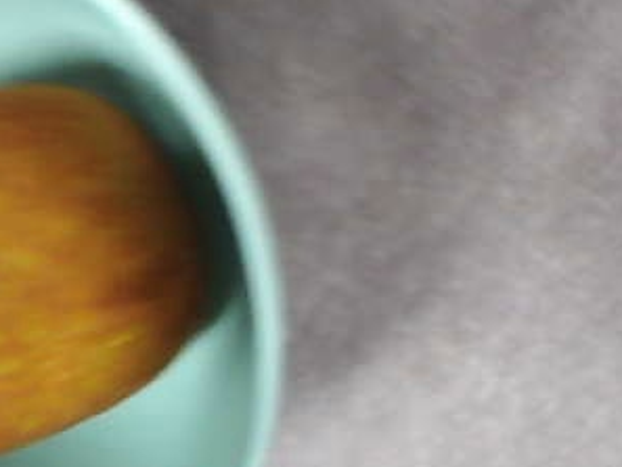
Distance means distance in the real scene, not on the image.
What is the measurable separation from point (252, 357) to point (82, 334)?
37mm

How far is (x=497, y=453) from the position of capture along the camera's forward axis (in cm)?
17.8

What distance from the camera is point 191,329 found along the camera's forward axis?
0.164 meters

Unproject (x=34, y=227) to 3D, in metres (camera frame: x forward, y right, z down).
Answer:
(0.136, -0.039, -0.001)

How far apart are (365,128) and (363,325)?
0.036 meters

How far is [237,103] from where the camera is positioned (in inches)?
6.74

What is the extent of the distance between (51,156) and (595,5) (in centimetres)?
9.2

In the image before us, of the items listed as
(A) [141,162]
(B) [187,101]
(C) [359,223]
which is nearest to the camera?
(B) [187,101]

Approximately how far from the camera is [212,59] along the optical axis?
17.1 cm

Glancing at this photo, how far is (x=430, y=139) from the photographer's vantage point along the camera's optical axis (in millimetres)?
168

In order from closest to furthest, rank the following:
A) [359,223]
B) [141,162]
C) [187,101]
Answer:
1. [187,101]
2. [141,162]
3. [359,223]

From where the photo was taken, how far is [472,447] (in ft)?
0.584

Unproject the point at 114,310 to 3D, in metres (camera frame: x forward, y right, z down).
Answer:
(0.141, -0.029, 0.012)

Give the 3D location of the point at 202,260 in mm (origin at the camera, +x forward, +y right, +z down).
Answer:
(164, -19, 5)

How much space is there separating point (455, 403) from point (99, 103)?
8.4cm

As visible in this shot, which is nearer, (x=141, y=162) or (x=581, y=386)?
(x=141, y=162)

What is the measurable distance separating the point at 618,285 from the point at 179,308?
7.8 cm

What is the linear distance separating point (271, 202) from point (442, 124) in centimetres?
3.4

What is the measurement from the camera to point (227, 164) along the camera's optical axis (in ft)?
0.393

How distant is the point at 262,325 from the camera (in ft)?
0.417

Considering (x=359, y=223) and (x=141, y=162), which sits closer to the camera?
(x=141, y=162)

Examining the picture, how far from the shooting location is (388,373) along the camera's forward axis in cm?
17.7

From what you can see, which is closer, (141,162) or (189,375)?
(141,162)
